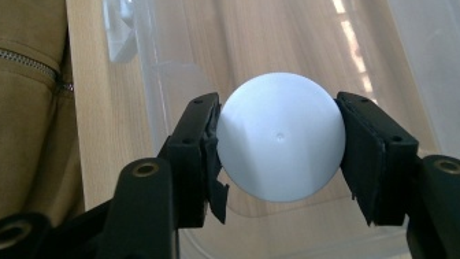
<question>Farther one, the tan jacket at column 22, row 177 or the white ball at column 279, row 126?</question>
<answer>It would be the tan jacket.</answer>
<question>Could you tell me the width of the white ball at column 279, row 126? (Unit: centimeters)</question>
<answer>I'd say 3.5 centimeters.</answer>
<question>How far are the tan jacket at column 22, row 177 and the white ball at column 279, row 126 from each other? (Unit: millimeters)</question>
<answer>~223 millimeters</answer>
